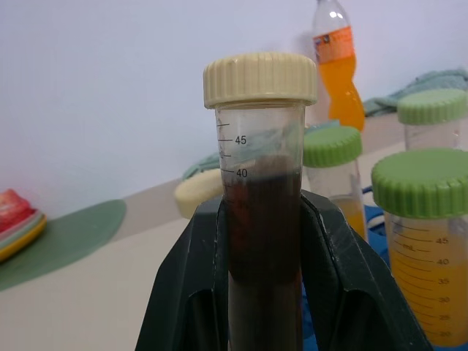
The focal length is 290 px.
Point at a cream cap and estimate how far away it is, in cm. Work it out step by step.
Position in the image: (260, 76)
Opposite edges: (203, 81), (315, 77)
Size in the image = √((315 - 203)² + (81 - 77)²) = 112 px
Actual size ≈ 3.0 cm
Distance = focal length · actual size / size in the image = 290 · 3.0 / 112 = 7.8 cm
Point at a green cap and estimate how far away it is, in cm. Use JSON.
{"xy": [421, 184], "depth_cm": 9.0}
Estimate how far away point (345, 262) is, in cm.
6.2
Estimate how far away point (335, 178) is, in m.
0.15
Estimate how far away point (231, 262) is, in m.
0.09
